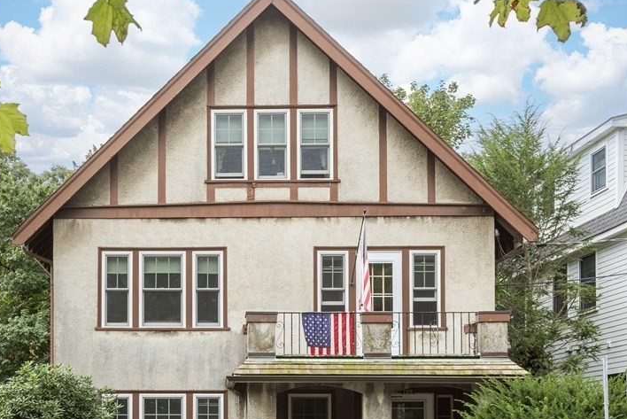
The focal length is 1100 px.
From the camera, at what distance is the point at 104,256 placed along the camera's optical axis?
2525cm

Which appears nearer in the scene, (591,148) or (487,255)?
(487,255)

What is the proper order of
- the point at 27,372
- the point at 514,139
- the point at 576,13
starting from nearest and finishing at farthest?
the point at 576,13
the point at 27,372
the point at 514,139

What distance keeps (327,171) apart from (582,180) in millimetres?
13527

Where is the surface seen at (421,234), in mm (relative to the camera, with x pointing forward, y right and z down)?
(25146, 2461, 569)

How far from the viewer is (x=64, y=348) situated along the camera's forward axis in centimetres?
2498

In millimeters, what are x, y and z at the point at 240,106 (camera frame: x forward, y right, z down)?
(25346, -1689, -2372)

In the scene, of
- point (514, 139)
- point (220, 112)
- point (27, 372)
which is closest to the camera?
point (27, 372)

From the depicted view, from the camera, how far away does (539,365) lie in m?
32.3

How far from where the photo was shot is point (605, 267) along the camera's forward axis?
32992 millimetres

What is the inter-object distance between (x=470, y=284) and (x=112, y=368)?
8.41 meters

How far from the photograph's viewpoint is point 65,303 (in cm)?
2515

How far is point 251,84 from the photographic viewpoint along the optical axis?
998 inches

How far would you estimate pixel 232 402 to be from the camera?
24652 millimetres

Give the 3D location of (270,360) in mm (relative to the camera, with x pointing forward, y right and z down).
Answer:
(23019, -905, 3192)

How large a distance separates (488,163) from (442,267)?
388 inches

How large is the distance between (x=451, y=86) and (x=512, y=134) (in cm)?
1671

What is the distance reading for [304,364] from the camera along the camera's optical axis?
22864 mm

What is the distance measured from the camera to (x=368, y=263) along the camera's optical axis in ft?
81.8

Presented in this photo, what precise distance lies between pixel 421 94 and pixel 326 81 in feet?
79.8

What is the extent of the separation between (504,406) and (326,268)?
8.80m

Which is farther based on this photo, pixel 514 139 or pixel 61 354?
pixel 514 139

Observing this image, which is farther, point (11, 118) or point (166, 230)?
point (166, 230)
